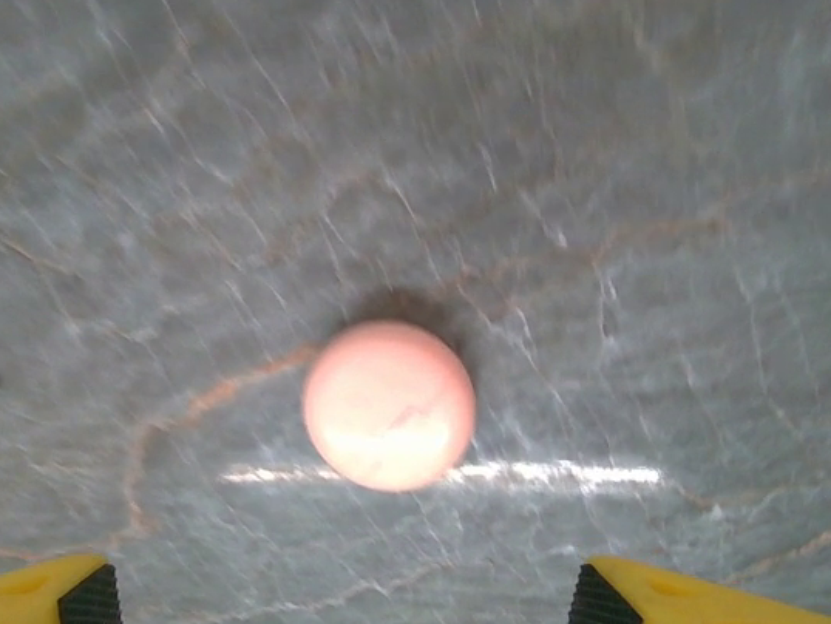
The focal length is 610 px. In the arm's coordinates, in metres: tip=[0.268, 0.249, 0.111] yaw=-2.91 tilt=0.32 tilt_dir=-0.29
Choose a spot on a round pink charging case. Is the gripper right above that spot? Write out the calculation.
Round pink charging case: pixel (388, 405)
Spot straight below the gripper: (423, 408)
Gap right in the picture ≈ -0.010 m
Gap up in the picture ≈ -0.001 m
Picture right, in the arm's axes = (cos(yaw), sin(yaw)) = (cos(-2.91), sin(-2.91)) = (-0.973, -0.230)
Picture up, in the arm's axes = (-sin(yaw), cos(yaw)) = (0.230, -0.973)
Move = gap right * picture right + gap up * picture up = -0.010 * (-0.973, -0.230) + (-0.001) * (0.230, -0.973) = (0.010, 0.003) m
New position = tip + move = (0.268, 0.249) + (0.010, 0.003) = (0.278, 0.252) m
Distance to move = sqrt(0.010^2 + 0.003^2) = 0.010 m
Lined up (within 0.02 m)? 0.010 < 0.02, so yes
